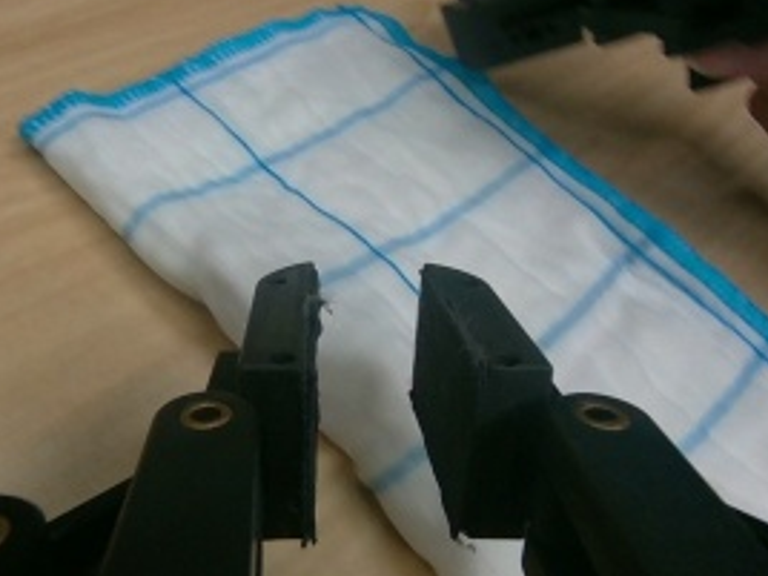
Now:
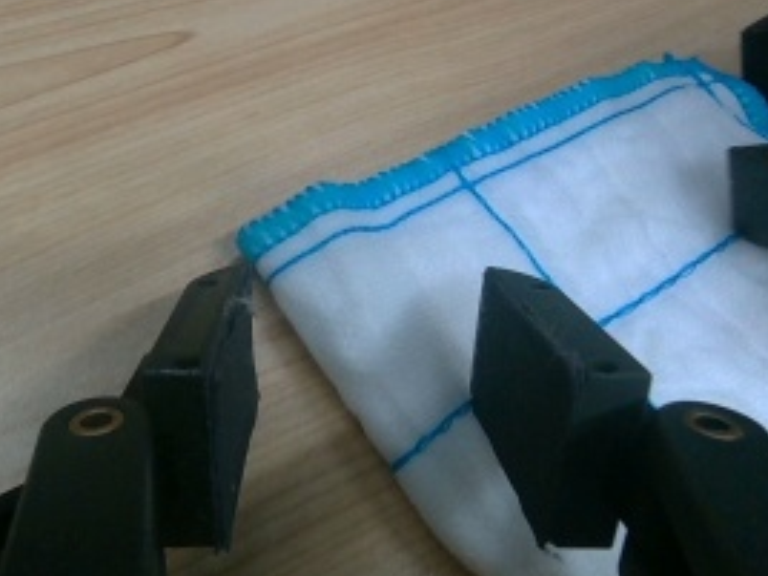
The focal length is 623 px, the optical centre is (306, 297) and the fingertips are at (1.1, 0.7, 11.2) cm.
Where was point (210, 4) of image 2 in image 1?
[2, 1]
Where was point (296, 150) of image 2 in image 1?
[67, 84]
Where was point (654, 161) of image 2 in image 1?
[317, 66]
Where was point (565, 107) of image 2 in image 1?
[255, 40]
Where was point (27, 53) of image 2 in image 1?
out of view
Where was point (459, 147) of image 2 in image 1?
[178, 69]
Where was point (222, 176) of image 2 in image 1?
[13, 102]
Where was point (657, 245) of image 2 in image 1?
[317, 113]
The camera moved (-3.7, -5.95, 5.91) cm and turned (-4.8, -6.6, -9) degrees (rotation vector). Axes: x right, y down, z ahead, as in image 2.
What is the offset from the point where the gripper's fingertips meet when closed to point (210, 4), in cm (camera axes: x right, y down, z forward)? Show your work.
In image 1: (2, 1)
Lens distortion: small
Corrected for the turn = (2, 1) rotated by (4.8, 6.6, 9) degrees = (128, -90)
Shift in y = -90 - 4 = -94 px
Pixels from centre = -90 - 297 = -387 px
Depth = (focal length * move down - pixels from centre * move ahead) / shift = (623 * (-5.95) - (-387) * 5.91) / (-94) = (-3706.85 - (-2287.17)) / (-94) = -1419.68 / (-94) = 15.1 cm
Right of the camera = (x - centre x) * depth / focal length = (210 - 306) * 15.1 / 623 = -2.3 cm
Down from the camera = (y - centre y) * depth / focal length = (4 - 297) * 15.1 / 623 = -7.1 cm
Offset = (right, down, depth) - fingertips = (-2.3, -7.1, 15.1) - (1.1, 0.7, 11.2) = (-3.4, -7.8, 3.9) cm
Between the fingers? no
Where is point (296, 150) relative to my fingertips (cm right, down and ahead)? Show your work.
In image 1: (67, 84)
Lens distortion: small
Corrected for the turn = (67, 84) rotated by (4.8, 6.6, 9) degrees = (179, 3)
Shift in y = 3 - 150 = -147 px
Pixels from centre = 3 - 297 = -294 px
Depth = (focal length * move down - pixels from centre * move ahead) / shift = (623 * (-5.95) - (-294) * 5.91) / (-147) = (-3706.85 - (-1737.54)) / (-147) = -1969.31 / (-147) = 13.4 cm
Right of the camera = (x - centre x) * depth / focal length = (296 - 306) * 13.4 / 623 = -0.2 cm
Down from the camera = (y - centre y) * depth / focal length = (150 - 297) * 13.4 / 623 = -3.2 cm
Offset = (right, down, depth) - fingertips = (-0.2, -3.2, 13.4) - (1.1, 0.7, 11.2) = (-1.3, -3.9, 2.2) cm
Between the fingers? no
